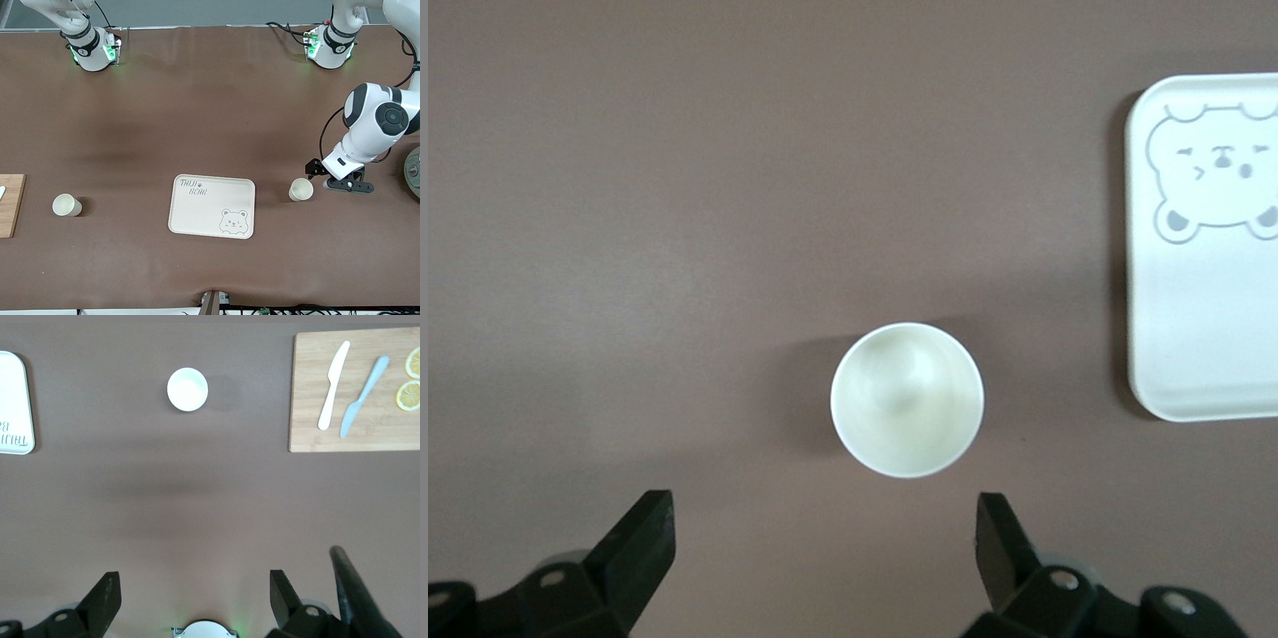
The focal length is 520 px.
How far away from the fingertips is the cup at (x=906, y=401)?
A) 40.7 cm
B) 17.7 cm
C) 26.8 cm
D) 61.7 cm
B
